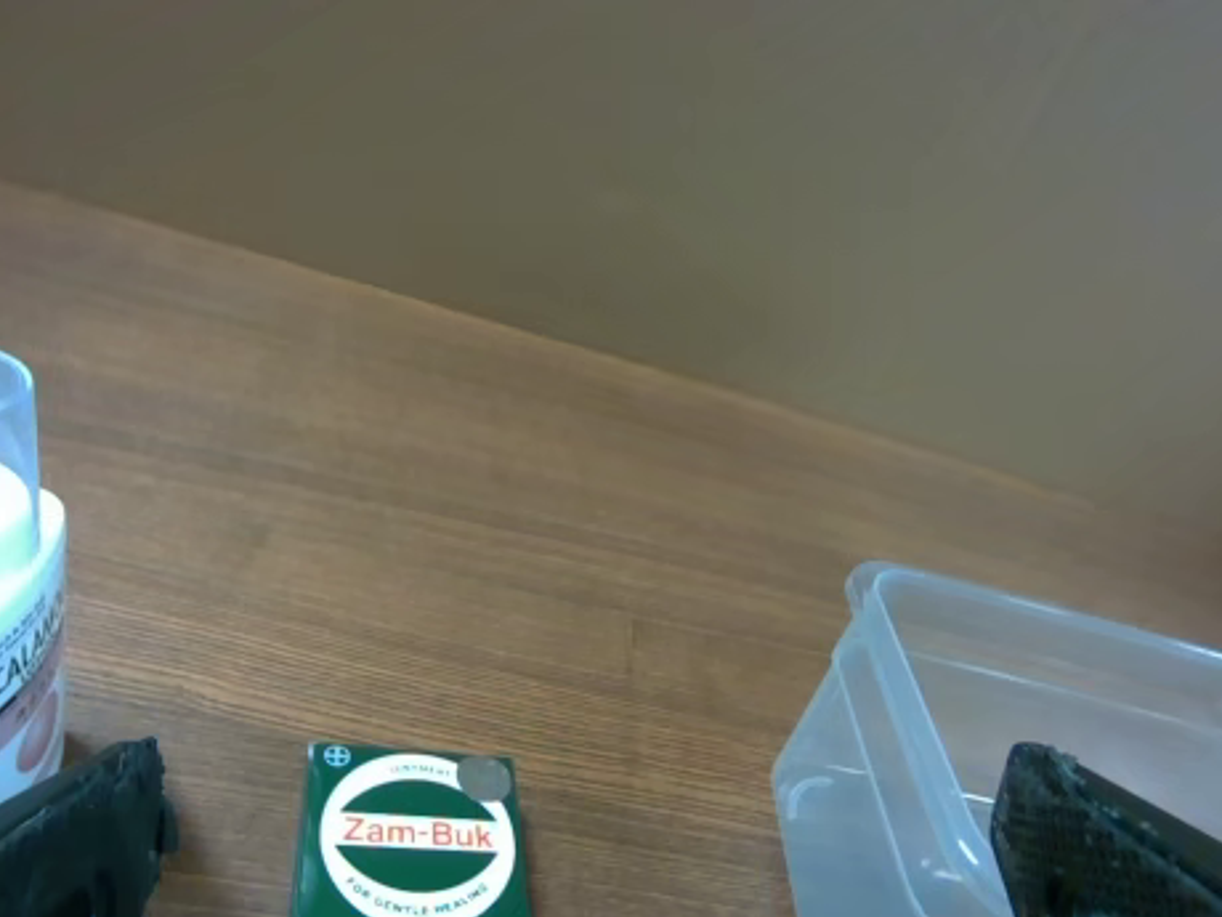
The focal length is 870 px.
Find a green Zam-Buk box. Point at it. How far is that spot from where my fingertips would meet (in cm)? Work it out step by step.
Where the fingertips would meet: pixel (579, 786), depth ≈ 9.5 cm
Green Zam-Buk box: pixel (410, 854), depth ≈ 23.8 cm
Forward = object depth - fingertip depth = 23.8 - 9.5 = 14.3 cm
Right of the fingertips ≈ -4.8 cm
Down from the fingertips ≈ 7.0 cm
Straight-line distance = sqrt(forward^2 + right^2 + down^2) = sqrt(14.3^2 + (-4.8)^2 + 7.0^2) = 16.6 cm
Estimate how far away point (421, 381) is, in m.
0.512
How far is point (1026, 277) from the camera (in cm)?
58.8
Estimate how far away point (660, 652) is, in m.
0.380
